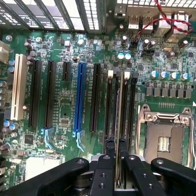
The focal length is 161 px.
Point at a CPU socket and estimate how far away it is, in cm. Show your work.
Location: (164, 138)
Endpoints: (136, 132), (184, 136)
Span in the image = √((184 - 136)² + (136 - 132)²) = 48 px
Actual span ≈ 6.5 cm
Distance from the camera = focal length · actual span / span in the image = 161 · 6.5 / 48 = 21.8 cm
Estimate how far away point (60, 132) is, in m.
0.217
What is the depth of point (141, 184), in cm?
7.7
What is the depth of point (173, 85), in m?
0.215
